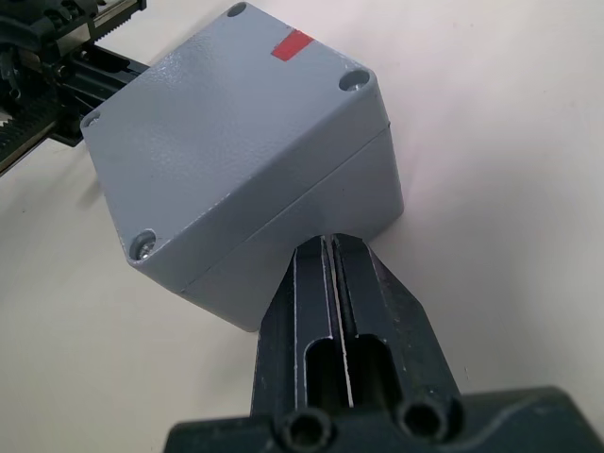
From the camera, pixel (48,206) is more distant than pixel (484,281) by 9.3 cm.
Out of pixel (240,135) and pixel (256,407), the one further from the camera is pixel (240,135).
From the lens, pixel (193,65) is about 10.3 cm away.
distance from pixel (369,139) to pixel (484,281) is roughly 5.8 cm
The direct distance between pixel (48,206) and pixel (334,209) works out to 18.4 cm.
